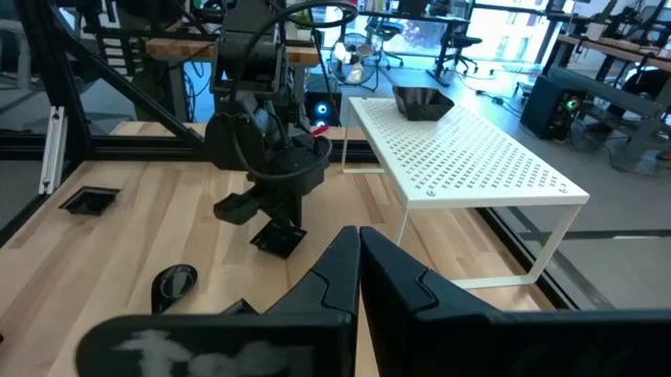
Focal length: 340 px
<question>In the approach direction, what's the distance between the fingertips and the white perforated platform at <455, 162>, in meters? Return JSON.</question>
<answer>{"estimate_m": 0.326}</answer>
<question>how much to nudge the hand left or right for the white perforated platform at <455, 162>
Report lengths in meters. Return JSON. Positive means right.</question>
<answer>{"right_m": 0.145}</answer>
